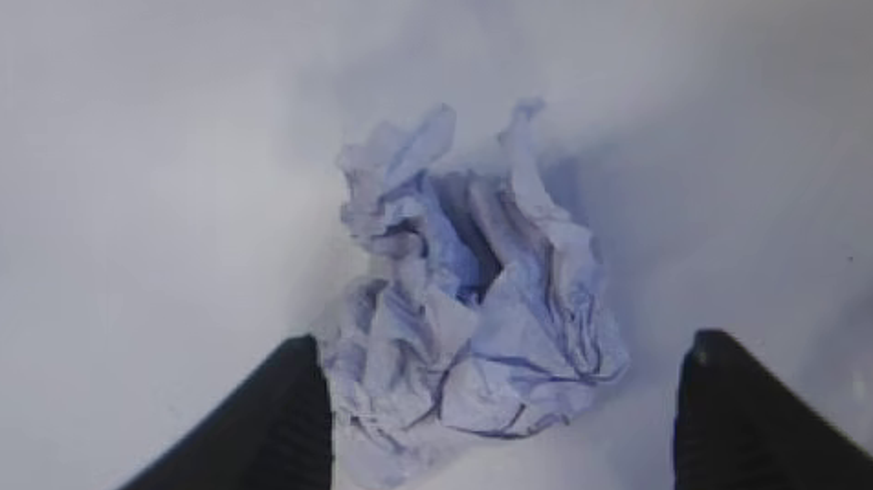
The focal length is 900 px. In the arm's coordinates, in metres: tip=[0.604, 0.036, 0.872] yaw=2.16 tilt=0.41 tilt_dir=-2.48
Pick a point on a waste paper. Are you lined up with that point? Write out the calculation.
Waste paper: at (466, 298)
Spot straight below the gripper: (498, 306)
Offset right in the image ≈ -0.005 m
Offset up in the image ≈ 0.001 m
Image right, in the arm's axes = (cos(yaw), sin(yaw)) = (cos(2.16), sin(2.16)) = (-0.556, 0.831)
Image up, in the arm's axes = (-sin(yaw), cos(yaw)) = (-0.831, -0.556)
Move = offset right * image right + offset up * image up = -0.005 * (-0.556, 0.831) + 0.001 * (-0.831, -0.556) = (0.002, -0.005) m
New position = tip + move = (0.604, 0.036) + (0.002, -0.005) = (0.606, 0.031) m
Distance to move = sqrt(0.002^2 + (-0.005)^2) = 0.005 m
Lined up (within 0.02 m)? 0.005 < 0.02, so yes
